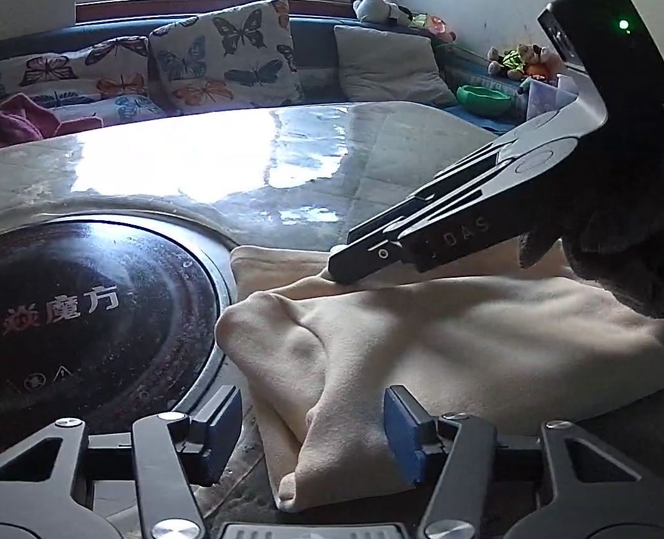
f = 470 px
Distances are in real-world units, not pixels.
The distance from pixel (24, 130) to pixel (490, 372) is 55.4 inches.
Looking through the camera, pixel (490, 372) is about 7.4 inches away.
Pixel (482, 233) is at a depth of 7.1 inches.
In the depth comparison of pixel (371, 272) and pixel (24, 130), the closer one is pixel (371, 272).
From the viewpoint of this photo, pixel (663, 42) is 60.0 inches away.
